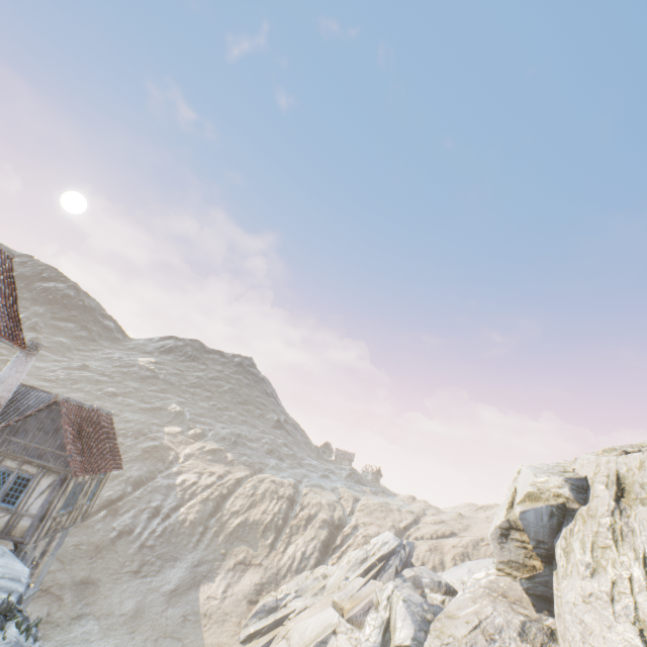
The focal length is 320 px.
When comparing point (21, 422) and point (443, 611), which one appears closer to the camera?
point (21, 422)

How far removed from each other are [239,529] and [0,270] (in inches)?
1630

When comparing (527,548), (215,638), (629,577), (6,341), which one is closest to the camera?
(6,341)

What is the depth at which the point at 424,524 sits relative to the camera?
52.2 m

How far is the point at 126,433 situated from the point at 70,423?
151ft

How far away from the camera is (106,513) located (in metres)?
36.2

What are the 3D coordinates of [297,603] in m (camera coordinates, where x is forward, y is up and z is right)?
(30.84, -26.65, -2.46)

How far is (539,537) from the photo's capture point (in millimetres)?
21750

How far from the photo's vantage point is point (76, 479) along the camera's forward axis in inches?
639

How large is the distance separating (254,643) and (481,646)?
60.8ft

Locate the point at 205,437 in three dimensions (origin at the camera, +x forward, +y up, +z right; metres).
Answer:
(67.94, -23.88, -24.73)

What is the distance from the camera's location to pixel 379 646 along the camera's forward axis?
2216 centimetres

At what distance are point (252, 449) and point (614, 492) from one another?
6492 cm

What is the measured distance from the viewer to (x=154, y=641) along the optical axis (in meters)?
25.5

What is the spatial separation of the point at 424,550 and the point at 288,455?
44.5 meters

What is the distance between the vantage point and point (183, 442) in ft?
201

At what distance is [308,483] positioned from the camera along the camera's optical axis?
61656 millimetres

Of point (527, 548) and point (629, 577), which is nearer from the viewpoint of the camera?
point (629, 577)

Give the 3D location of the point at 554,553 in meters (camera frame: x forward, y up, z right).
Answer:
(21.28, -15.13, 15.20)

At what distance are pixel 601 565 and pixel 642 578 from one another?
232cm

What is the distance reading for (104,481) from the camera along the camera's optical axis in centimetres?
2047

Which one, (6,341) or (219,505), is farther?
(219,505)

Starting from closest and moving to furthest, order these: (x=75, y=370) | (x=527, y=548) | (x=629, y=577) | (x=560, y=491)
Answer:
(x=629, y=577) → (x=560, y=491) → (x=527, y=548) → (x=75, y=370)
